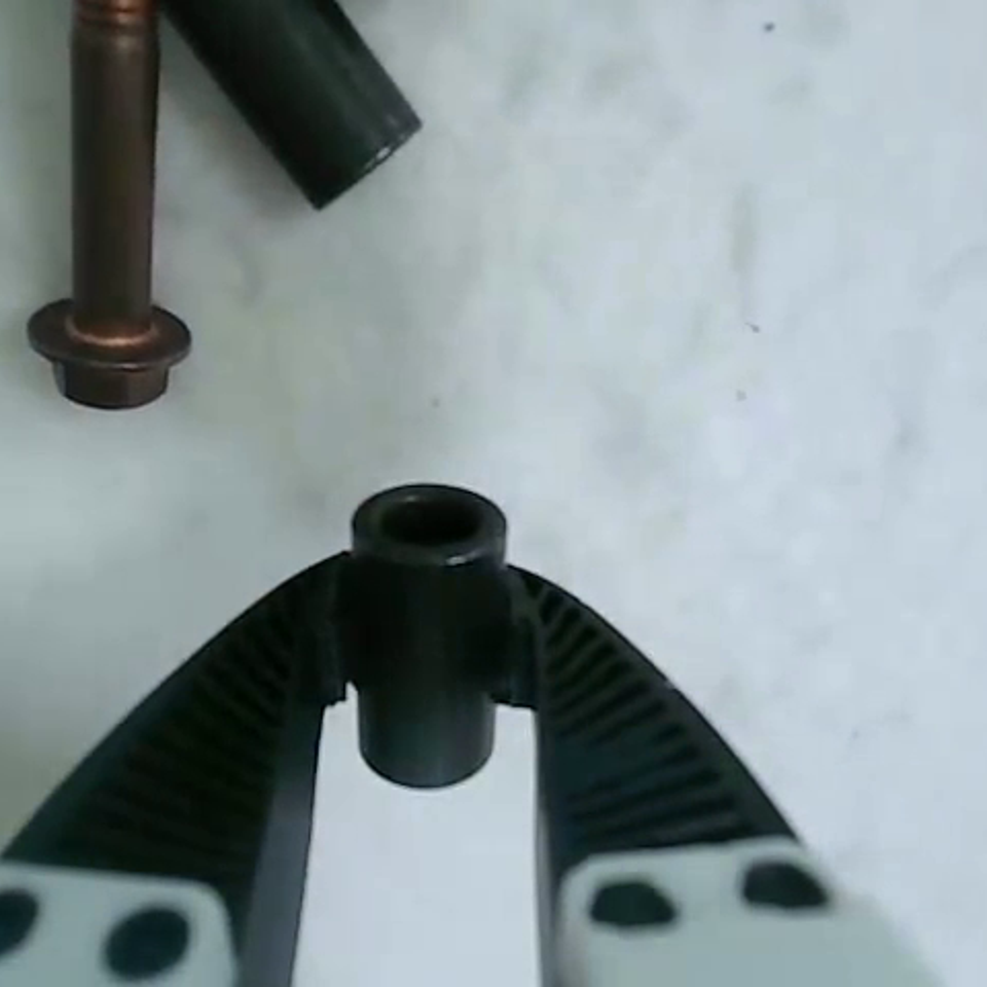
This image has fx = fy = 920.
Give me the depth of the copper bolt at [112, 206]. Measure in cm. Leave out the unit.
12
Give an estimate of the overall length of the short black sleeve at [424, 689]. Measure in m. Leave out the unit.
0.04
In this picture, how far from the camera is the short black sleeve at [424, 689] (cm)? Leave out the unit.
12
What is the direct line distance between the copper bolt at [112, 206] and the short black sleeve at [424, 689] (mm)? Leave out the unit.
74
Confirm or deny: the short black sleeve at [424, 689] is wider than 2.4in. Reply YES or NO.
NO
